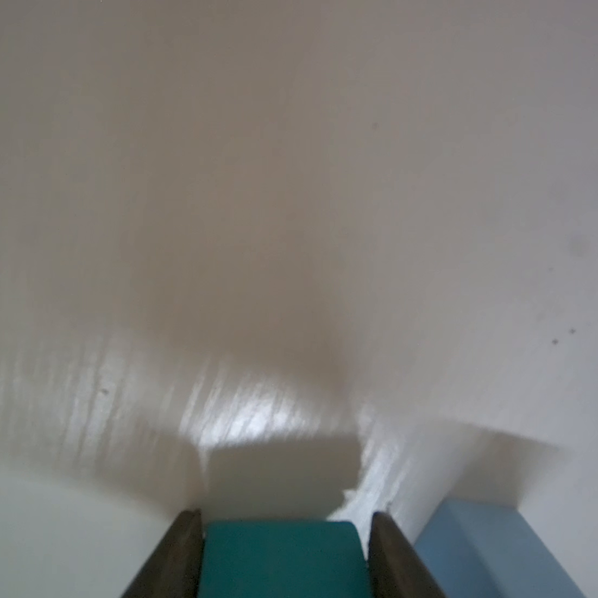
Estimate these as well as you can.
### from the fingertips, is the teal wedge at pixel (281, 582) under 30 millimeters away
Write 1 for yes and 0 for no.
1

